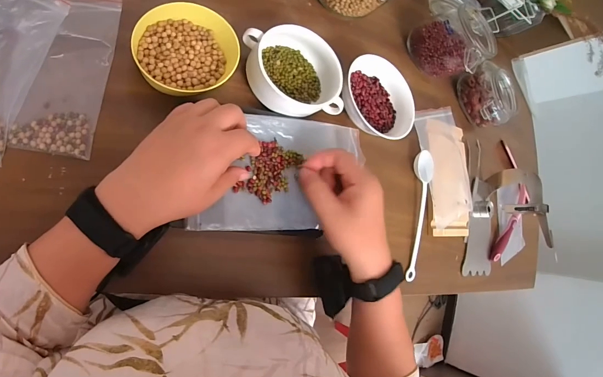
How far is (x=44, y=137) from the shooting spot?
0.279m

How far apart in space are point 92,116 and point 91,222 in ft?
0.487

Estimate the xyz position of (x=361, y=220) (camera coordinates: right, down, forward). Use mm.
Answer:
(62, 31, 346)

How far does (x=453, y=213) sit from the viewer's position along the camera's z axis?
545 mm

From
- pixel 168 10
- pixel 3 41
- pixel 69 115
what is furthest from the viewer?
pixel 168 10

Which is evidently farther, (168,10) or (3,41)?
(168,10)

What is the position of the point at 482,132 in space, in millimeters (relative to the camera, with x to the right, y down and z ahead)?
(412, -134, 668)

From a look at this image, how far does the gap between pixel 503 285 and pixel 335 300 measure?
1.752ft

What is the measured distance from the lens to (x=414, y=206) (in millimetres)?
529

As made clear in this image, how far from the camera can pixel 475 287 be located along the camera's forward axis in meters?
0.622

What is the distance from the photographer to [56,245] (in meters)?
0.226

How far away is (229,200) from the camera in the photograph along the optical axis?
36.1cm

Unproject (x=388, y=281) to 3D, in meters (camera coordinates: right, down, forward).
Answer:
(0.099, 0.095, 0.350)

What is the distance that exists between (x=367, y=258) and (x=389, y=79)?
0.273 m

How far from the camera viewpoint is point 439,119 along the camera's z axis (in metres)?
0.541

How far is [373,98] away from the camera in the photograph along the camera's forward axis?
0.467 metres

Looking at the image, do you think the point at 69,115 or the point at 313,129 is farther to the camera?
the point at 313,129

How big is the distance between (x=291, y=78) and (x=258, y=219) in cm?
18.6

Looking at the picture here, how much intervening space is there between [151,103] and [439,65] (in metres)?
0.478

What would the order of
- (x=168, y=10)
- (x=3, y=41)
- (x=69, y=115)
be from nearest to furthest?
(x=3, y=41), (x=69, y=115), (x=168, y=10)

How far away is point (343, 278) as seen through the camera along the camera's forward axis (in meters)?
0.367

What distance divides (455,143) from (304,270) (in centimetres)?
37.0
